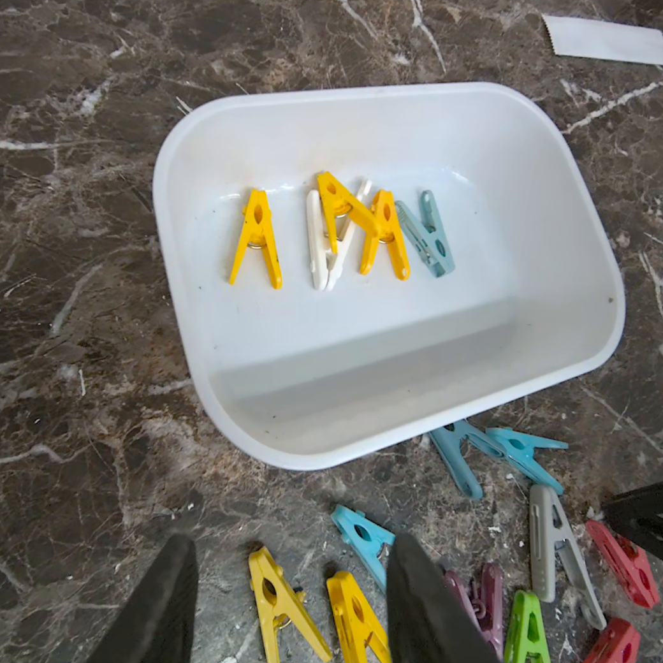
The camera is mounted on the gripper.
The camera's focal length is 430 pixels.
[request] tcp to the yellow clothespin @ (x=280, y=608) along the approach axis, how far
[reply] 0.060 m
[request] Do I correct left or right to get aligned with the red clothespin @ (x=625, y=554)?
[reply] Right
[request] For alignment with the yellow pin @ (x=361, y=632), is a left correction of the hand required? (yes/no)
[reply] No
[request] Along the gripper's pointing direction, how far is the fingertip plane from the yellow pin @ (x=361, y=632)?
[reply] 0.059 m
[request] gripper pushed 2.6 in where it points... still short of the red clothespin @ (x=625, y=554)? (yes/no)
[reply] Yes
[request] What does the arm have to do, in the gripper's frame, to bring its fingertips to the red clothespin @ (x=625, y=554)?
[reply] Right: 0.206 m / down: 0.152 m / forward: 0.110 m
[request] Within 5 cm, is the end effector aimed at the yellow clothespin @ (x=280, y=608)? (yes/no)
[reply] No
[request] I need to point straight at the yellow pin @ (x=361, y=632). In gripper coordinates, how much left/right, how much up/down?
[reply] Right: 0.035 m / down: 0.134 m
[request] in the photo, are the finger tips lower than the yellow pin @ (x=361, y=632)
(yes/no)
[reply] No
